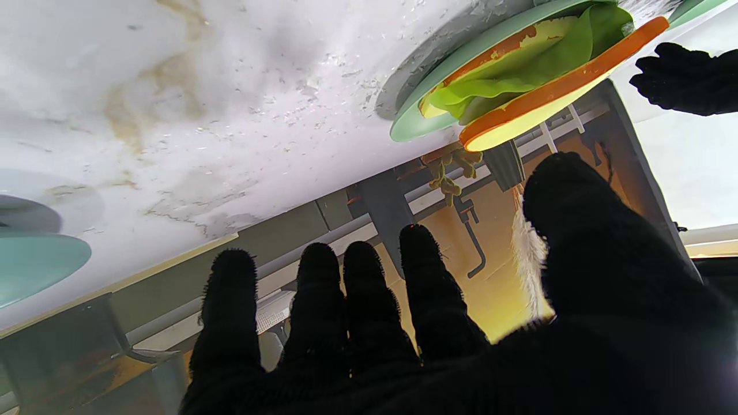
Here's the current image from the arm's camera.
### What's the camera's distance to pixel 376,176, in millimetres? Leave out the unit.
608

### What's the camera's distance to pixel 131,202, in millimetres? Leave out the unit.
197

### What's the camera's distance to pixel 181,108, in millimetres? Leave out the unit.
132

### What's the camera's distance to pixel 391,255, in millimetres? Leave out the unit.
597

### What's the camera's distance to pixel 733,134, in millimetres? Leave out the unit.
1434

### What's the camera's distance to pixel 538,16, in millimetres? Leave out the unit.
179

